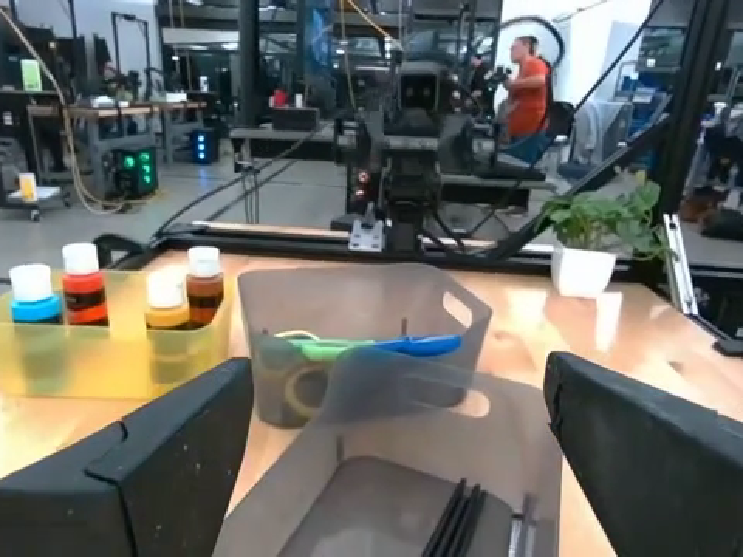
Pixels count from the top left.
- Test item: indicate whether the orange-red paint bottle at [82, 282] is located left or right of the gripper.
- left
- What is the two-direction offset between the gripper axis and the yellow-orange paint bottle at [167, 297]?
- left 16.4 centimeters, down 9.7 centimeters
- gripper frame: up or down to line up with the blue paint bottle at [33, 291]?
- down
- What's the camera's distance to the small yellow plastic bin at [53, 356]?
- 39.0 centimeters
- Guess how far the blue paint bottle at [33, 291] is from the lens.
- 39.3 centimeters
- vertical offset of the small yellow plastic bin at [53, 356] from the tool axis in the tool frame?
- down 13.1 centimeters
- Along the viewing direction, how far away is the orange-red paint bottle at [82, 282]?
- 44.9 centimeters
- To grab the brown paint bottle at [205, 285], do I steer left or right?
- left
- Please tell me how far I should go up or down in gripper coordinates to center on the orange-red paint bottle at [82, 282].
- down 9.5 centimeters
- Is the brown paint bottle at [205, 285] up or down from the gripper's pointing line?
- down
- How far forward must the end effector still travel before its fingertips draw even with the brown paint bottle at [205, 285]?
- 32.3 centimeters
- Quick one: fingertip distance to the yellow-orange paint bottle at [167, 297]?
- 34.9 centimeters
